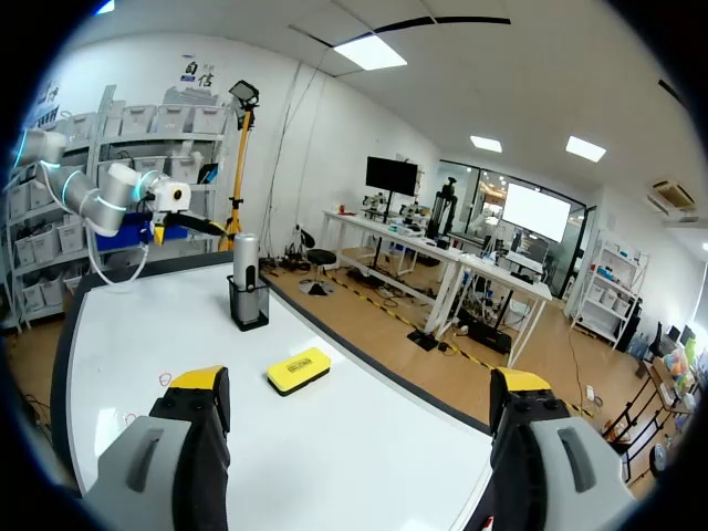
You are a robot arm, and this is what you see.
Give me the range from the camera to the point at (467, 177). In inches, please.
198.2 in.
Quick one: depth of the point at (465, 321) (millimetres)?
2210 mm.
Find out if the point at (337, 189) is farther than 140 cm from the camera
Yes.
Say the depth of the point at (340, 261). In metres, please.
3.210 m.
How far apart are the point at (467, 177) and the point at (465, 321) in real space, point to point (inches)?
169.5 in.
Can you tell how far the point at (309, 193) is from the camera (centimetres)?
292.6 cm.
